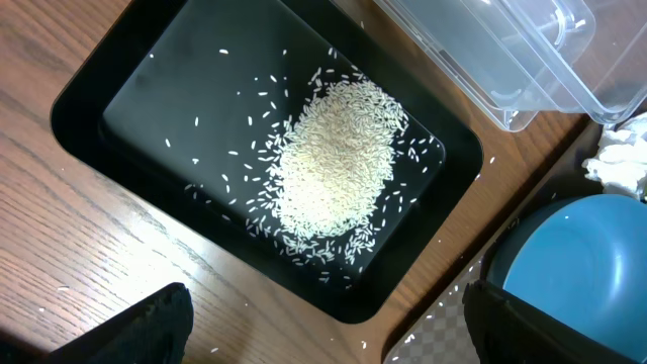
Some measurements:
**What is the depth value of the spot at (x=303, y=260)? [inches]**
I'd say 11.3 inches.

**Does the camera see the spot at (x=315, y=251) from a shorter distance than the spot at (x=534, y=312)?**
no

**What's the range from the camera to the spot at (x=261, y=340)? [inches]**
Depth: 11.6 inches.

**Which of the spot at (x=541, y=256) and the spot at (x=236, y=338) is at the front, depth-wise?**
The spot at (x=236, y=338) is closer to the camera.

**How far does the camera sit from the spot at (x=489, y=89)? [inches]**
11.6 inches.

